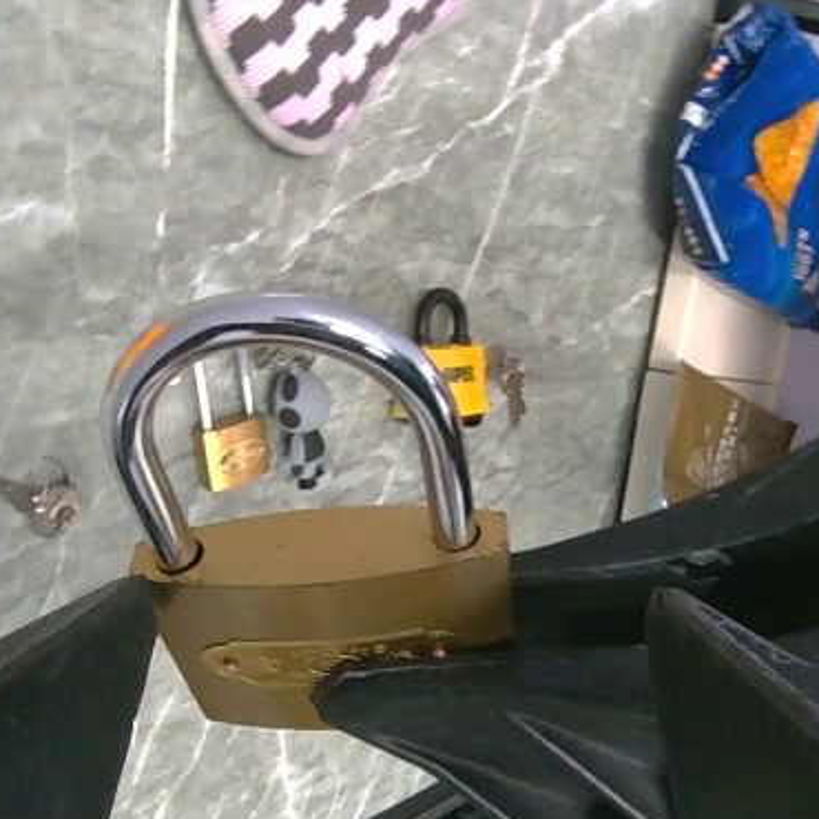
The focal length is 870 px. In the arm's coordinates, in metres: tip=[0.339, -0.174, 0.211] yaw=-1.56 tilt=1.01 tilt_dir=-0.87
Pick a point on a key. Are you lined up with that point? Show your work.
Key: at (45, 501)
Where the gripper would land, going straight down: (398, 599)
Gap right in the picture ≈ 0.035 m, after correcting for the viewing angle (in raw pixels, the point is left of the landing spot)
Gap up in the picture ≈ -0.033 m, after correcting for the viewing angle (in raw pixels, the point is above the landing spot)
Picture right, in the arm's axes = (cos(yaw), sin(yaw)) = (cos(-1.56), sin(-1.56)) = (0.011, -1.000)
Picture up, in the arm's axes = (-sin(yaw), cos(yaw)) = (1.000, 0.011)
Move = gap right × picture right + gap up × picture up = 0.035 × (0.011, -1.000) + (-0.033) × (1.000, 0.011) = (-0.033, -0.035) m
New position = tip + move = (0.339, -0.174) + (-0.033, -0.035) = (0.306, -0.209) m
Length of the move = √((-0.033)² + (-0.035)²) = 0.048 m
Lined up (within 0.02 m)? 0.048 ≥ 0.02, so no
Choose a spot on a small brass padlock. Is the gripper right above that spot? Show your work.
Small brass padlock: at (231, 446)
Where the gripper would land, going straight down: (398, 599)
Gap right in the picture ≈ 0.108 m, after correcting for the viewing angle (in raw pixels, the point is left of the landing spot)
Gap up in the picture ≈ -0.026 m, after correcting for the viewing angle (in raw pixels, the point is above the landing spot)
Picture right, in the arm's axes = (cos(yaw), sin(yaw)) = (cos(-1.56), sin(-1.56)) = (0.011, -1.000)
Picture up, in the arm's axes = (-sin(yaw), cos(yaw)) = (1.000, 0.011)
Move = gap right × picture right + gap up × picture up = 0.108 × (0.011, -1.000) + (-0.026) × (1.000, 0.011) = (-0.025, -0.108) m
New position = tip + move = (0.339, -0.174) + (-0.025, -0.108) = (0.314, -0.282) m
Length of the move = √((-0.025)² + (-0.108)²) = 0.111 m
Lined up (within 0.02 m)? 0.111 ≥ 0.02, so no
